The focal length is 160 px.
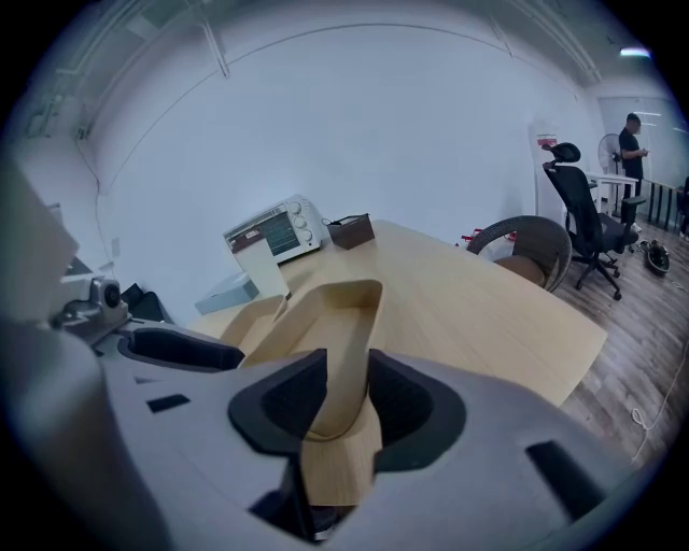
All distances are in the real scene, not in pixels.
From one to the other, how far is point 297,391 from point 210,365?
0.342 feet

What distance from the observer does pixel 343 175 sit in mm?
854

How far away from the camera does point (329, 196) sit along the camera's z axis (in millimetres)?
890

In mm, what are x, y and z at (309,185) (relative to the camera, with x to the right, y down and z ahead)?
(-209, -488, 855)

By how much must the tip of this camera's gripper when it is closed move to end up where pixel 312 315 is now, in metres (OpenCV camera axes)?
(-0.037, 0.007, 0.103)

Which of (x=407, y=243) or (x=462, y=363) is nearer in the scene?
(x=462, y=363)

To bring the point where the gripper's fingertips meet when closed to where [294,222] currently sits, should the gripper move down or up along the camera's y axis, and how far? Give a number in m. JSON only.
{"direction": "up", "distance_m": 0.264}

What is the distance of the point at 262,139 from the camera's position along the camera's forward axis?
0.717 m

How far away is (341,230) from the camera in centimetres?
58.9

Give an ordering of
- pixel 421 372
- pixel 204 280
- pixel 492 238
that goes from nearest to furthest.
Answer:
pixel 421 372 → pixel 492 238 → pixel 204 280

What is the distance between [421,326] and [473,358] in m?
0.079

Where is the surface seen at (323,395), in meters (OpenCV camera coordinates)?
(-0.015, 0.081, 0.090)

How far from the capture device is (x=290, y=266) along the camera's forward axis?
68.9 cm

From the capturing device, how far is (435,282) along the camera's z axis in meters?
0.276

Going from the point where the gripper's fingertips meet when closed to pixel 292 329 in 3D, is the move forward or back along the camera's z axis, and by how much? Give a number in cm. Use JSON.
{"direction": "forward", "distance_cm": 7.0}

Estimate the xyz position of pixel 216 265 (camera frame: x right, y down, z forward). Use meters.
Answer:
(-0.906, -0.040, 0.965)

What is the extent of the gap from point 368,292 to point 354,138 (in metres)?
0.975

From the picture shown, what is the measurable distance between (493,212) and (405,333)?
150.7cm

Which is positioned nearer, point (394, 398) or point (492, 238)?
point (394, 398)

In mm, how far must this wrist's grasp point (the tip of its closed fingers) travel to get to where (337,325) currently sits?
93

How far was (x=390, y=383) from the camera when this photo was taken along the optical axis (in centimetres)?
7.4

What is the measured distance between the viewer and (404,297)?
273 mm

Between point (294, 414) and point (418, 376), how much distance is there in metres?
0.063

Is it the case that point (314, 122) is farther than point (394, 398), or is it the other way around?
point (314, 122)

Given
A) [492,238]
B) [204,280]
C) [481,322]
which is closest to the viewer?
[481,322]

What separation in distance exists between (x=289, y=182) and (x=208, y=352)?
0.953 m

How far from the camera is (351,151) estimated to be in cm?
80.5
